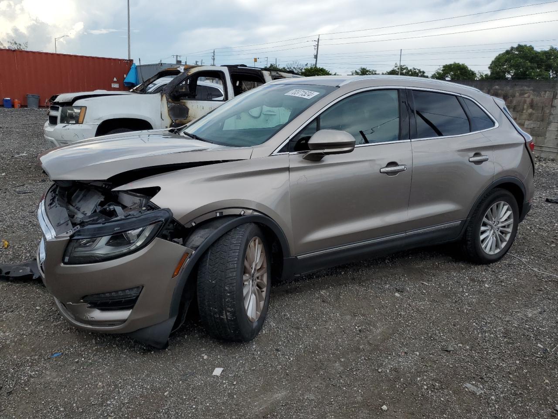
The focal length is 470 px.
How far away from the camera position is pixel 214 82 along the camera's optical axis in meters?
8.38

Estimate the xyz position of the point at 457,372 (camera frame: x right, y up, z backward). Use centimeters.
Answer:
(109, -100, -285)

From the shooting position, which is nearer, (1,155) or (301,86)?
(301,86)

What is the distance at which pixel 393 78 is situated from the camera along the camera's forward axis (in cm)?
396

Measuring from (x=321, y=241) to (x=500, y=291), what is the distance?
181 cm

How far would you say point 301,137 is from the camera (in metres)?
3.28

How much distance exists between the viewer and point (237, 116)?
3793mm

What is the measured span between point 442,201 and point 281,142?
1.66 m

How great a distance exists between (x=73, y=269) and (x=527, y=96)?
13.7 metres

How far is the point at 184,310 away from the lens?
9.44 feet

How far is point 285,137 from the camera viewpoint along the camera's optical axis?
3232 millimetres

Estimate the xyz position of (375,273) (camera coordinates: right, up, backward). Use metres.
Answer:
(0.89, -0.59, -4.28)

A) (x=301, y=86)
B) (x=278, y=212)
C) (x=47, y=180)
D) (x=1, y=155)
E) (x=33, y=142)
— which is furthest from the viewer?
(x=33, y=142)

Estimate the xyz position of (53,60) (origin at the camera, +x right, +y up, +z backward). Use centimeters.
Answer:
(-1138, 755, -2352)

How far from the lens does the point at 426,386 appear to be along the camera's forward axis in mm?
2707

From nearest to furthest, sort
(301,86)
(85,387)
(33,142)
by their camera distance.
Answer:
(85,387)
(301,86)
(33,142)

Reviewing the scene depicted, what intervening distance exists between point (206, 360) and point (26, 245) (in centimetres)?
270

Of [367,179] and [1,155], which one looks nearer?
[367,179]

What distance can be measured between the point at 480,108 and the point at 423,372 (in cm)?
268

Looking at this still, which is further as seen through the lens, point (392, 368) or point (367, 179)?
point (367, 179)

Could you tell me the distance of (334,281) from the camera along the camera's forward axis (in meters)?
4.07

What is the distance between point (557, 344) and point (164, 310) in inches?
105

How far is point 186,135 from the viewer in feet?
12.5
